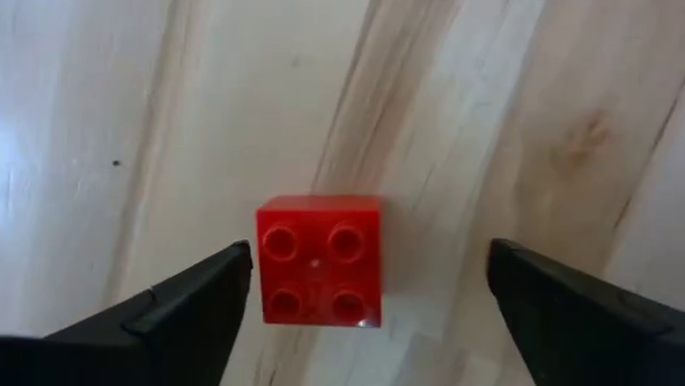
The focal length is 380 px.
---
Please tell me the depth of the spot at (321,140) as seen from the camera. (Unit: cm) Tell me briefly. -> 10.0 centimeters.
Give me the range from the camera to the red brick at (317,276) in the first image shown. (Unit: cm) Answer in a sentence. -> Its depth is about 8.3 centimeters.
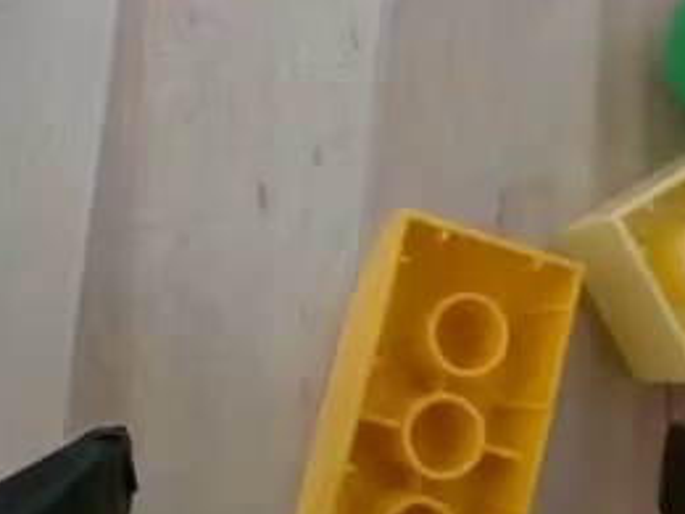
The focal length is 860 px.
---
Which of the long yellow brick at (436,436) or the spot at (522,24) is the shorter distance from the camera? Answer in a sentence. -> Pretty sure it's the long yellow brick at (436,436).
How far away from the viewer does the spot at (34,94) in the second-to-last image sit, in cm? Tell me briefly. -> 11.0 centimeters, roughly.
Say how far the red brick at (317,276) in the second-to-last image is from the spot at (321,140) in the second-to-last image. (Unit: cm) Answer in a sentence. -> The distance is about 3.6 centimeters.
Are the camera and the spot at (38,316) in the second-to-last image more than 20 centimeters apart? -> No
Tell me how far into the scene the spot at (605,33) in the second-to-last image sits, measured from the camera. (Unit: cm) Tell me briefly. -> Depth: 8.5 centimeters.
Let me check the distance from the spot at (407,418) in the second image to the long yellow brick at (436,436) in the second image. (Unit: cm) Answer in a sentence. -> It comes to 0.6 centimeters.
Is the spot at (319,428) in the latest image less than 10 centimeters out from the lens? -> No
